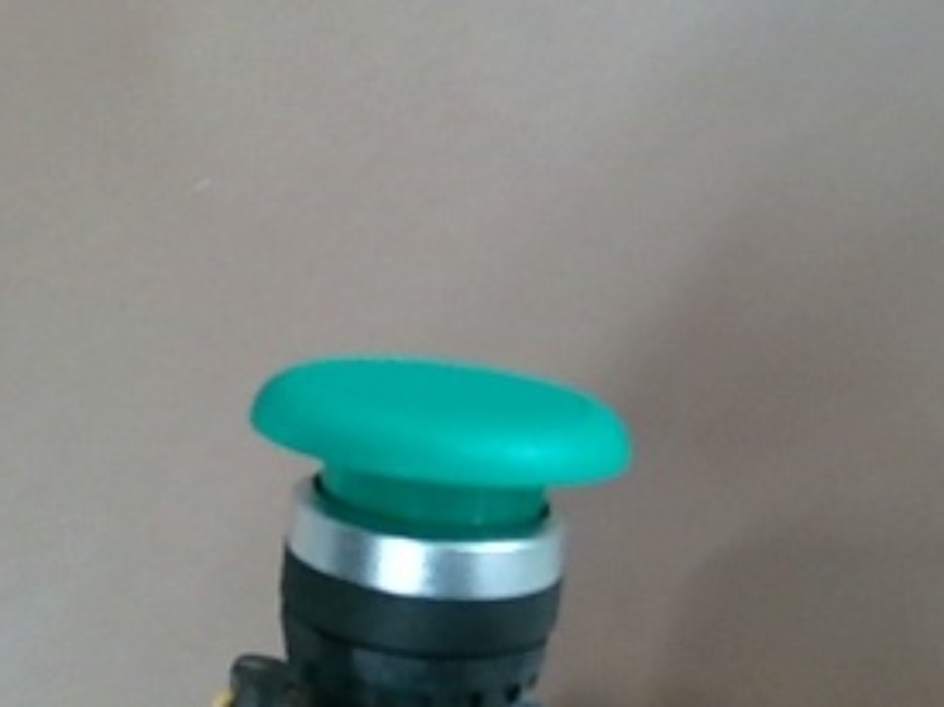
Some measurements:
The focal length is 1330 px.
**Question:** How far is the green cap from where the picture was taken? In millimetres, please. Format: JSON
**Answer:** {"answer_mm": 131}

**Question:** How long is the green cap at its longest point? In millimetres, please. Format: JSON
**Answer:** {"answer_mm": 37}

